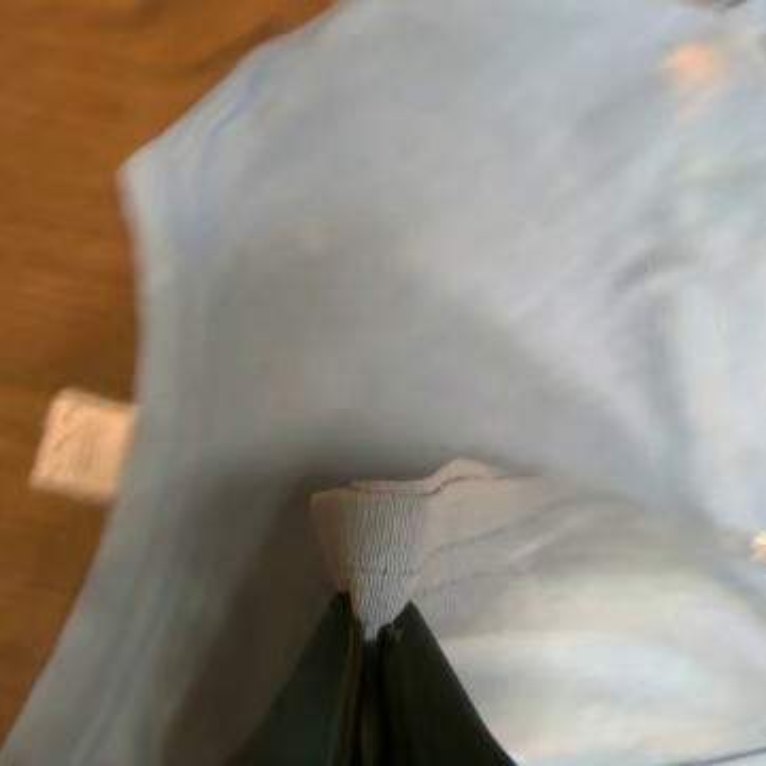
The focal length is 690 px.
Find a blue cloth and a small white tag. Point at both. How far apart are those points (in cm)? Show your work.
Blue cloth: pixel (615, 245), depth ≈ 21.2 cm
Small white tag: pixel (86, 437), depth ≈ 19.7 cm
Difference across the image ≈ 16.7 cm
Depth difference = 21.2 − 19.7 = 1.5 cm
Straight-line distance = √(difference across the image² + depth difference²) = √(16.7² + 1.5²) = 16.8 cm
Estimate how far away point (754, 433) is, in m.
0.217
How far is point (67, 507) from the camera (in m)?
0.196
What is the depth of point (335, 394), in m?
0.203
